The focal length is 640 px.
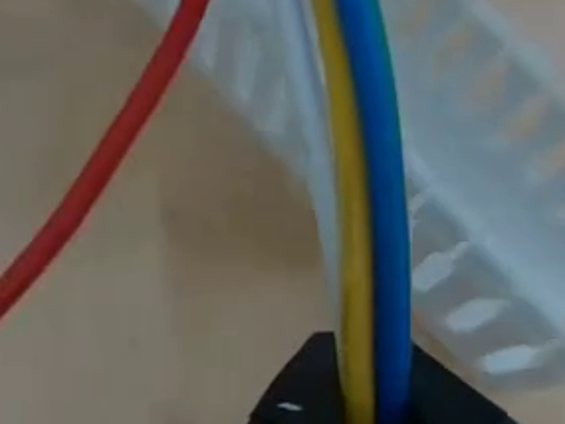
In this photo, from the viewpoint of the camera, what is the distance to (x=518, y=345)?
168 mm

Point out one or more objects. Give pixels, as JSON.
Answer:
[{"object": "red wire", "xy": [48, 240]}]

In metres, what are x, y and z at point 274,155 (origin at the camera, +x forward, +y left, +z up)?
(0.191, 0.002, 0.016)

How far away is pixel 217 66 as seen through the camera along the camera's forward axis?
193 mm

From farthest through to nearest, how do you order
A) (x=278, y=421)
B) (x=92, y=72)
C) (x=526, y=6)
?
(x=526, y=6), (x=92, y=72), (x=278, y=421)

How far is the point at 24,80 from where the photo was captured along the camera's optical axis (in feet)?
0.61

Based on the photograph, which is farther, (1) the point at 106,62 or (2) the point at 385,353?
(1) the point at 106,62

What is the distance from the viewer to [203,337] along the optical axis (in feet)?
0.55

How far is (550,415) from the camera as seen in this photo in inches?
7.00

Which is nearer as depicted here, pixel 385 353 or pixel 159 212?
pixel 385 353

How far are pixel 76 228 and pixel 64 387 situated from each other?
0.04m

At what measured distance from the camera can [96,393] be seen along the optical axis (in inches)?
6.21

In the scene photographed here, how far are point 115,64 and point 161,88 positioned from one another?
16 mm

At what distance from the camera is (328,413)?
73mm

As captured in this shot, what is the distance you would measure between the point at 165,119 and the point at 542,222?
4.63 inches

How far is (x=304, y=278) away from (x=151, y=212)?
46mm

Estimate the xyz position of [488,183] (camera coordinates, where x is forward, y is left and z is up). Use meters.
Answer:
(0.200, -0.064, 0.009)

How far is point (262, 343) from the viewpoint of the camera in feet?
0.56
